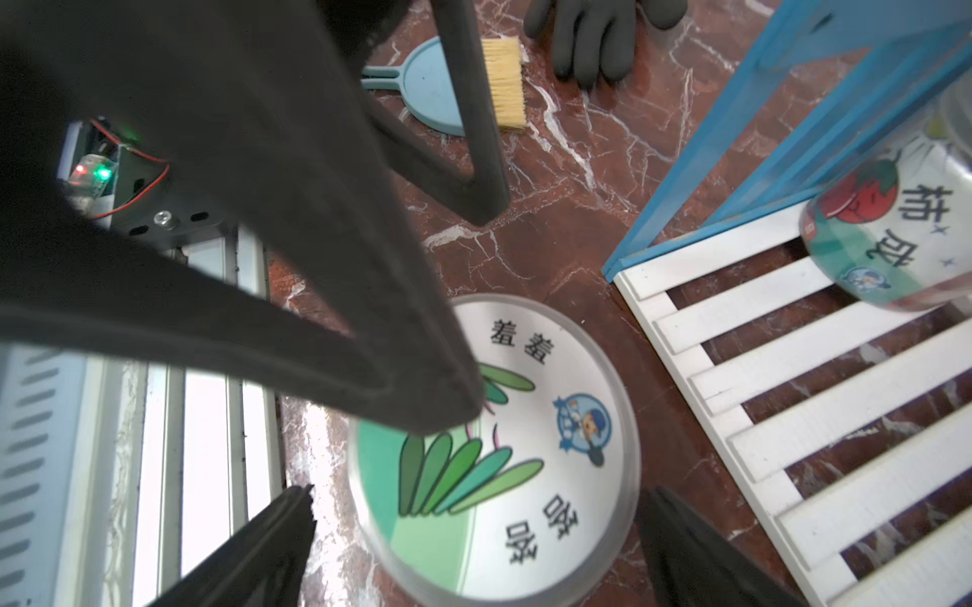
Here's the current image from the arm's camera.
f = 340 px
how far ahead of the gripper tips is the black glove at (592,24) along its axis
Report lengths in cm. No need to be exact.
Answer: 31 cm
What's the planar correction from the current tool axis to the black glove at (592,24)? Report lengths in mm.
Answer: right: 100 mm; up: 161 mm
